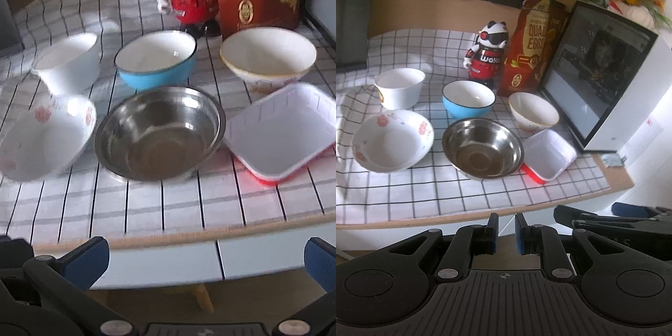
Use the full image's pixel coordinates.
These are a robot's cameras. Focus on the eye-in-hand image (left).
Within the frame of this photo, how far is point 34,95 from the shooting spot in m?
0.607

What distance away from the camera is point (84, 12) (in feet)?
2.056

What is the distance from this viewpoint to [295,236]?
342 mm

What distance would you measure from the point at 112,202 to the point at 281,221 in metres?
0.213

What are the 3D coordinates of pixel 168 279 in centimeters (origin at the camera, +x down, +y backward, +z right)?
(15.7, -41.0, -0.2)

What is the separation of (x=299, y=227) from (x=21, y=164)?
0.423m

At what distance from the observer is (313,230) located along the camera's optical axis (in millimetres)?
333

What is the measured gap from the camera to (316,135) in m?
0.378

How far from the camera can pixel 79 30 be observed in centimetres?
64.2

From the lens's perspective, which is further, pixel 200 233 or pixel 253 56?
pixel 253 56

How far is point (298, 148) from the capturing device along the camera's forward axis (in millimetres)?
378

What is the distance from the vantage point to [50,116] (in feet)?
1.721

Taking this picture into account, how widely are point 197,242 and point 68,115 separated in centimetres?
32.9

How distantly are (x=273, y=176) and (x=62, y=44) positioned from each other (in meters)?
0.525

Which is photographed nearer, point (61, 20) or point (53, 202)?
point (53, 202)

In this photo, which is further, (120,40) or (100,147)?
(120,40)

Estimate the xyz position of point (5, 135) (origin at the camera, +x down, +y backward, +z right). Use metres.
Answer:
(-0.058, -0.487, -0.294)
